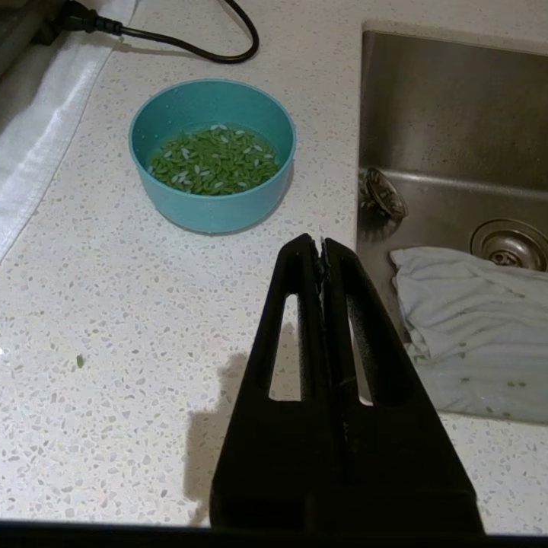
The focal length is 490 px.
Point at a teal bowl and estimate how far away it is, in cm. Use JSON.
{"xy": [199, 103], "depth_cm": 34.2}
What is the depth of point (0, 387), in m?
0.280
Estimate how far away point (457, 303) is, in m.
0.523
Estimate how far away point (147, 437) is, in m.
0.269
